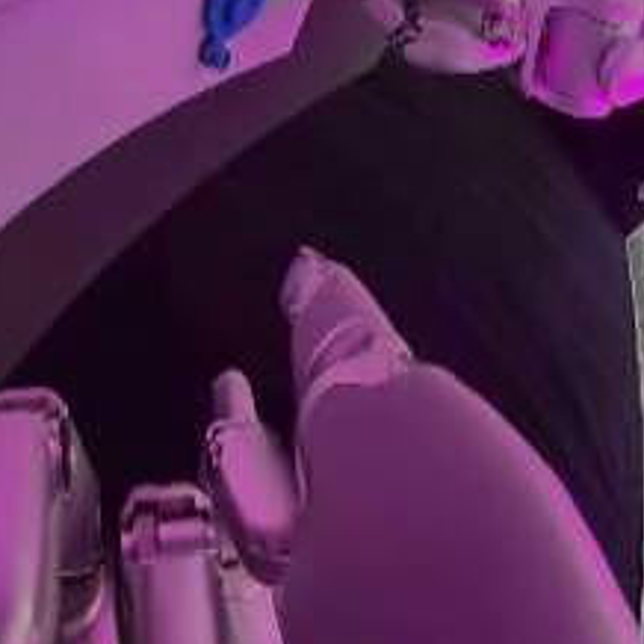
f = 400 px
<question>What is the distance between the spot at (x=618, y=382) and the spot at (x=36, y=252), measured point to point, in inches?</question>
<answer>approximately 77.8 inches</answer>
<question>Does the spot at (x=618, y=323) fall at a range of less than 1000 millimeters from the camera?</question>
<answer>nope</answer>
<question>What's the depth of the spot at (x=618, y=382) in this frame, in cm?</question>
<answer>approximately 148.8 centimeters</answer>
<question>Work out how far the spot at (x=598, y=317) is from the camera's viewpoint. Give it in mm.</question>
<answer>approximately 1614 millimeters</answer>
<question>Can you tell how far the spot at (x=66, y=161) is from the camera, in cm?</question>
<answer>approximately 22.8 centimeters</answer>
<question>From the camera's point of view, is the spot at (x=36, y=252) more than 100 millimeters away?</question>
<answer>yep</answer>
